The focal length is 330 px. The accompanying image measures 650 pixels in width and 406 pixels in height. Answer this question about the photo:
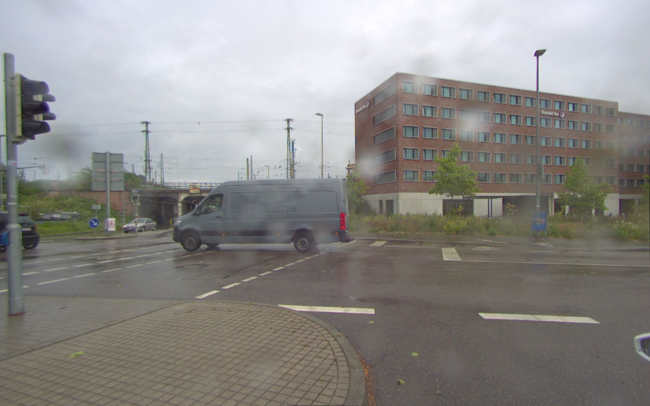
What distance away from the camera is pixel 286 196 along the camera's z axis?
39.7 feet

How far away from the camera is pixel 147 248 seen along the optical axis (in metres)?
11.5

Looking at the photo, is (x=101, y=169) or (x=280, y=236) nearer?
(x=280, y=236)

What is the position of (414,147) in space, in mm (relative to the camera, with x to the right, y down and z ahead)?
(12359, -7929, 47352)

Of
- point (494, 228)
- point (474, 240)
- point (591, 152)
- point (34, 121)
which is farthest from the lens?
point (591, 152)

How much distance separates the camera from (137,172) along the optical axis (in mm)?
52491

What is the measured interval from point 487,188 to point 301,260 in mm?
47536

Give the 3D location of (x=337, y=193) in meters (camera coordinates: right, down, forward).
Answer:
(0.34, -0.42, 11.86)

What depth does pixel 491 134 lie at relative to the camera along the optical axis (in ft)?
170

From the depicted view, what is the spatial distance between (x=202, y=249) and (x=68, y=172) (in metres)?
54.2

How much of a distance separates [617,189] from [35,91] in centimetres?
8980

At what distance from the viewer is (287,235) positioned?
39.5 feet

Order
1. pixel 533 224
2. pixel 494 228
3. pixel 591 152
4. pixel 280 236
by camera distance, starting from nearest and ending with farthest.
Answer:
pixel 280 236, pixel 533 224, pixel 494 228, pixel 591 152

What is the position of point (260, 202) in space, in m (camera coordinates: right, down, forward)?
(-2.46, -0.10, 12.18)

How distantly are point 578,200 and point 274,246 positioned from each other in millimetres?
24363

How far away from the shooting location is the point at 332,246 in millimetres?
11816

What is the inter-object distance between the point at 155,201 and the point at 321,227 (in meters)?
67.5

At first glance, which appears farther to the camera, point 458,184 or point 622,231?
point 458,184

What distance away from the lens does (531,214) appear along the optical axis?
16356mm

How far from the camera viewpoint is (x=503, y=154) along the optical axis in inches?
2079

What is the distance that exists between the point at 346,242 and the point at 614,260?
7641 mm

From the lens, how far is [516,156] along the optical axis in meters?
53.9

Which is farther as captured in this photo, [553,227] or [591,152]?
[591,152]
